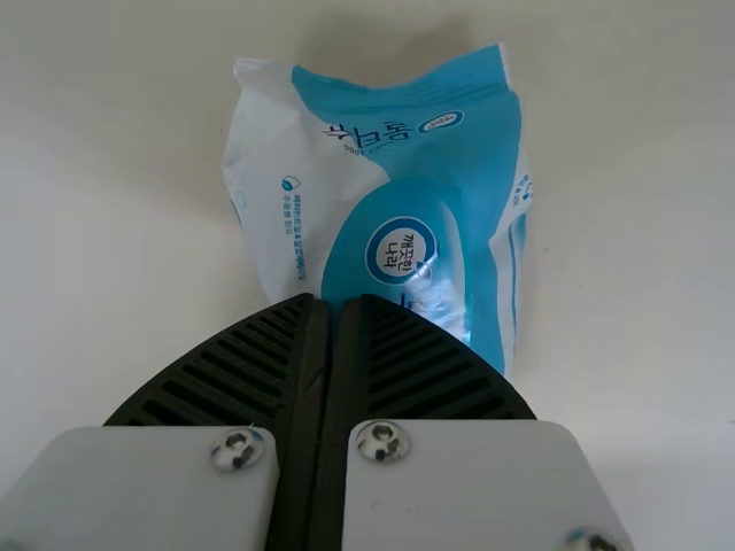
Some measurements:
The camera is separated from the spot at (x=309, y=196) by 4.7 inches.
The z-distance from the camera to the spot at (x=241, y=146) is 4.7 inches.
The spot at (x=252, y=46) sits 5.9 inches from the camera.
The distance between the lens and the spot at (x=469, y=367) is 3.6 inches.
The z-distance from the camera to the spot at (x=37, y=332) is 7.2 inches.
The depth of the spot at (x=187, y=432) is 2.7 inches.
